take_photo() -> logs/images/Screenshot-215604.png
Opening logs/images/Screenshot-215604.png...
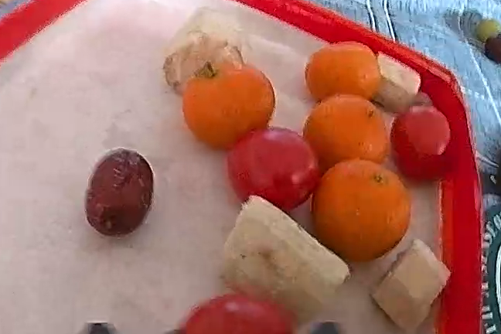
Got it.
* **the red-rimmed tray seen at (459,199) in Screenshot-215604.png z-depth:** 17.5 centimeters
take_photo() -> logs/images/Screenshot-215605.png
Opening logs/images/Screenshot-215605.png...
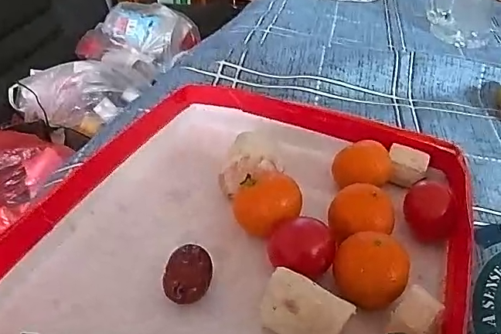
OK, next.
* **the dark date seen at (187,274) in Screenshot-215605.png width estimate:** 2.1 centimeters
